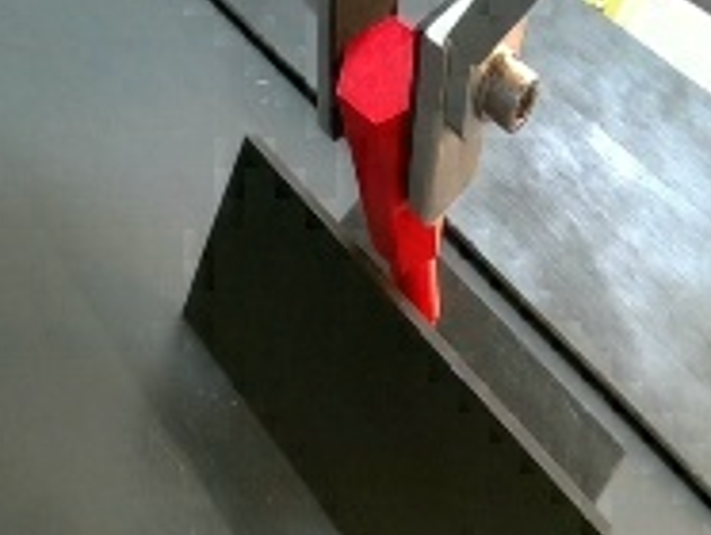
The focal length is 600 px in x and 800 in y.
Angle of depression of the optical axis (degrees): 21
